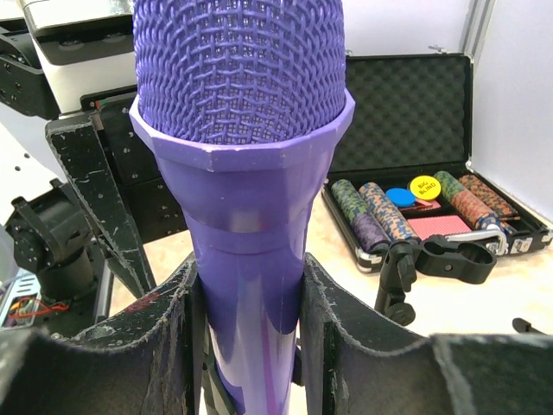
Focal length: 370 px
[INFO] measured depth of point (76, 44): 0.15 m
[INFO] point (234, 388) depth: 0.15 m
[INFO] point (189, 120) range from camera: 0.07 m
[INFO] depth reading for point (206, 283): 0.11 m
